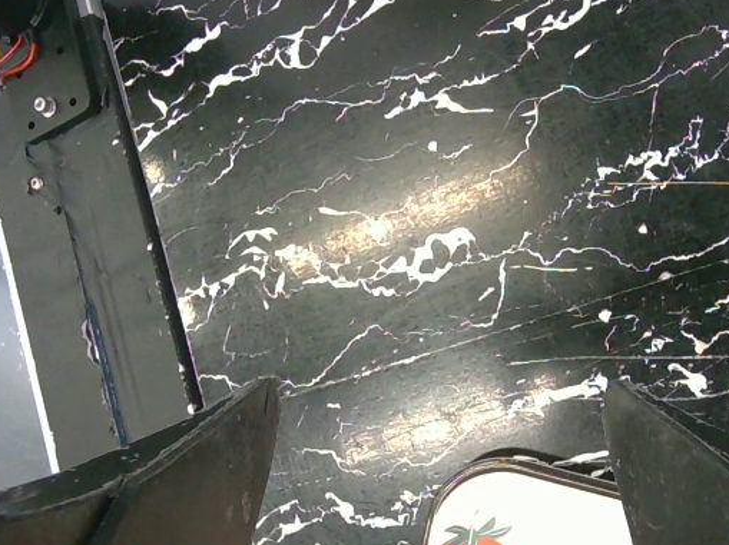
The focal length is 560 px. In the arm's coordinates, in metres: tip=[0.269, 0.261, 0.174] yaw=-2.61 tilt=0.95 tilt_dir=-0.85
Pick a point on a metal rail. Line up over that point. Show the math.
Metal rail: at (82, 243)
Where the gripper would land: (520, 368)
Gap right in the picture: about -0.306 m
Gap up in the picture: about 0.089 m
Picture right, in the arm's axes = (cos(yaw), sin(yaw)) = (cos(-2.61), sin(-2.61)) = (-0.862, -0.507)
Picture up, in the arm's axes = (-sin(yaw), cos(yaw)) = (0.507, -0.862)
Move = gap right * picture right + gap up * picture up = -0.306 * (-0.862, -0.507) + 0.089 * (0.507, -0.862) = (0.309, 0.078) m
New position = tip + move = (0.269, 0.261) + (0.309, 0.078) = (0.578, 0.339) m
Length of the move = sqrt(0.309^2 + 0.078^2) = 0.319 m
Already lined up (within 0.02 m)? 0.319 >= 0.02, so no
